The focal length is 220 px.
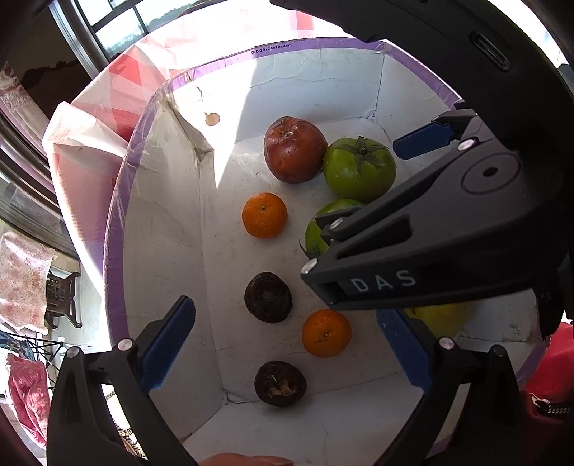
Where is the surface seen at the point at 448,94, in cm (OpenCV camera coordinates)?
(12.7, -11.2, 11.1)

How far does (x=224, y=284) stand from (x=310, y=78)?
22.6 cm

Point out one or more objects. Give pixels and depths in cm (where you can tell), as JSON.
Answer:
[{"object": "dark fruit", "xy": [266, 303], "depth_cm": 16.2}, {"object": "window", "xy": [118, 31]}, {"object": "tangerine", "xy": [326, 332], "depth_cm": 14.3}]

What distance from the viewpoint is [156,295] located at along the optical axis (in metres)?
0.129

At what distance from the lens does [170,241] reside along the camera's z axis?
0.161 m

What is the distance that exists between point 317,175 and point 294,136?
4.5 cm

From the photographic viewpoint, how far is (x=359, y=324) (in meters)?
0.167

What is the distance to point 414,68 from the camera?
0.129 metres

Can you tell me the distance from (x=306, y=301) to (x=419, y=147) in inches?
5.95

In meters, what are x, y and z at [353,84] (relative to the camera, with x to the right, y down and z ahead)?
(0.075, -0.169, 0.196)

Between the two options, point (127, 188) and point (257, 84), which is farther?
point (257, 84)

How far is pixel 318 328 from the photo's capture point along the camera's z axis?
14.6 centimetres

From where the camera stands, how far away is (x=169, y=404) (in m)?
0.097

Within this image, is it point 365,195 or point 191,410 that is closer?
point 191,410

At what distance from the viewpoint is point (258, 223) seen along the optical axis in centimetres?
18.2

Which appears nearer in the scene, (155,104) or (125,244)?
(125,244)

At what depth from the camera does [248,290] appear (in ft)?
0.539

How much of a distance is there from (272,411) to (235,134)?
0.286 m
